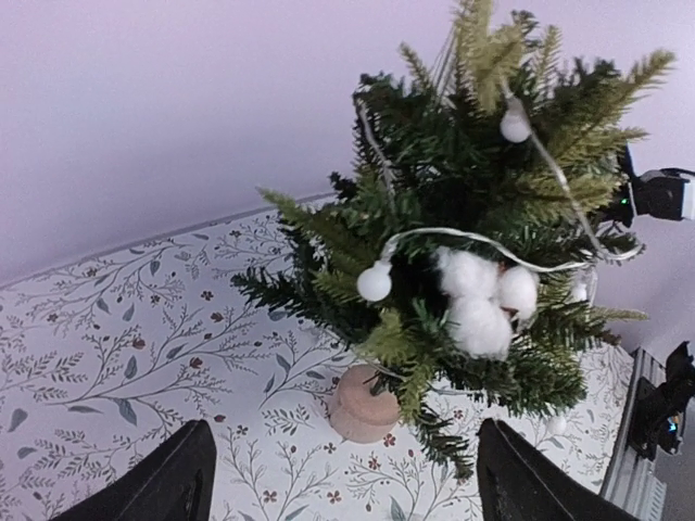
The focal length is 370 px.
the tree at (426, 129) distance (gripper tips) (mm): 143
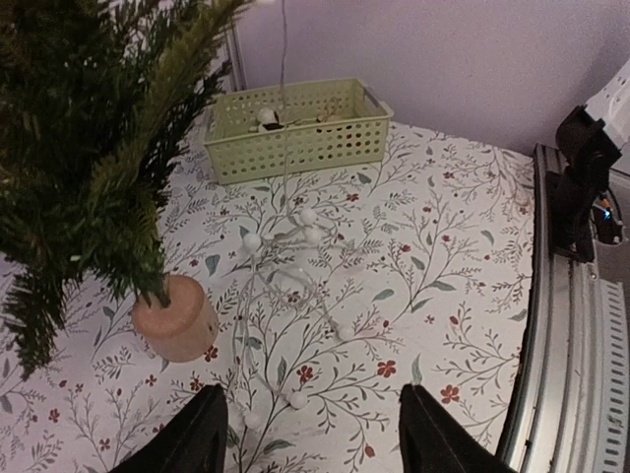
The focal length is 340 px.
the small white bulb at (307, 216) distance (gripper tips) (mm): 355
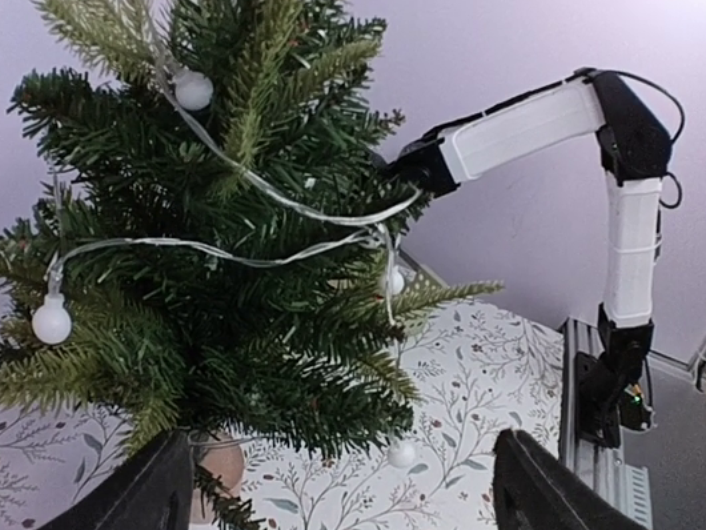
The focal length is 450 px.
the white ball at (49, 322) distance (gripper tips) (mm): 119
